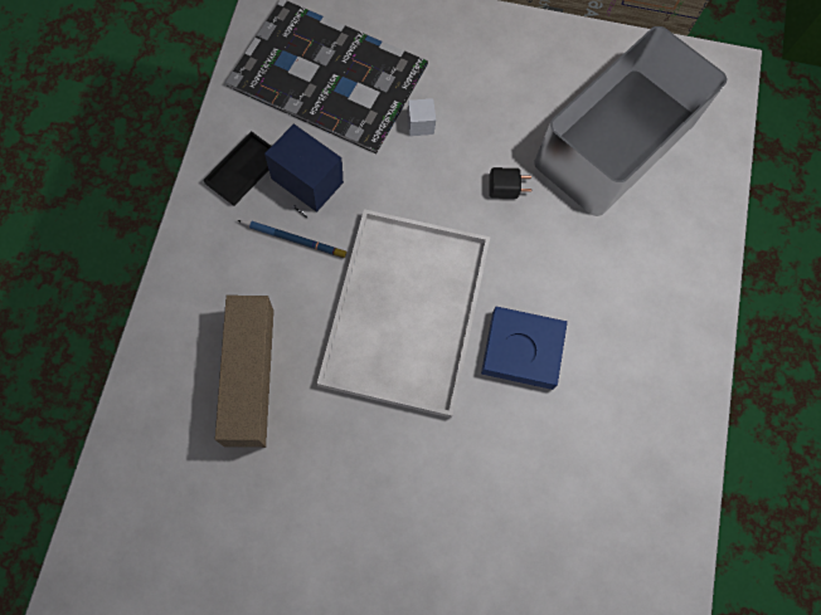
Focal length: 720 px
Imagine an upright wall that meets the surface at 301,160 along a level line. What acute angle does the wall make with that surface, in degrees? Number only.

90

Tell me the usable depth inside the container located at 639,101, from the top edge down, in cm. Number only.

9

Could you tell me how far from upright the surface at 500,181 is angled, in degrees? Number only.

87

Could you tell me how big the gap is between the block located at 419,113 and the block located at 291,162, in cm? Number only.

11

